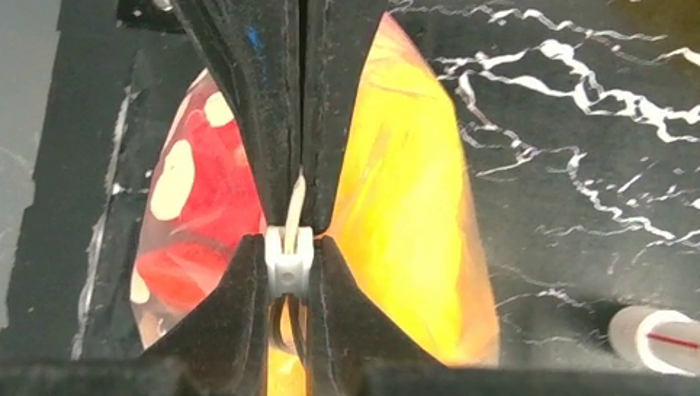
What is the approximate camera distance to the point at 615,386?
3.5 centimetres

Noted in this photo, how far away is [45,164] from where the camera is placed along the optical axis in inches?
16.17

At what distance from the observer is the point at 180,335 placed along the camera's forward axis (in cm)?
8.6

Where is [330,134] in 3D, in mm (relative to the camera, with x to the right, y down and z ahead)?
(-4, -12, 119)

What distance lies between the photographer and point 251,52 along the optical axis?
105mm

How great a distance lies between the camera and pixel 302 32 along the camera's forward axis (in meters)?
0.109

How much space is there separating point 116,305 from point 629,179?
340mm

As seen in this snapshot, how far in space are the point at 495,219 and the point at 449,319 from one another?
223mm

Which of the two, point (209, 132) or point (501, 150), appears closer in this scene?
point (209, 132)

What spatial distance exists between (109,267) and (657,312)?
329 millimetres

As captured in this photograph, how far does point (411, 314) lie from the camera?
0.612 ft

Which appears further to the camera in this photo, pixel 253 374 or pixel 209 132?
pixel 209 132

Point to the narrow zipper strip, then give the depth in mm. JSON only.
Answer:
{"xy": [295, 212], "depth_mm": 125}

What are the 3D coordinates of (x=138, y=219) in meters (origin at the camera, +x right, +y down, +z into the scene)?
(-0.141, 0.014, 0.409)

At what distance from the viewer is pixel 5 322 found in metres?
0.401

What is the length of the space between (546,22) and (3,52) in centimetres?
37.4

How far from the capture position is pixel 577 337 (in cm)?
40.5
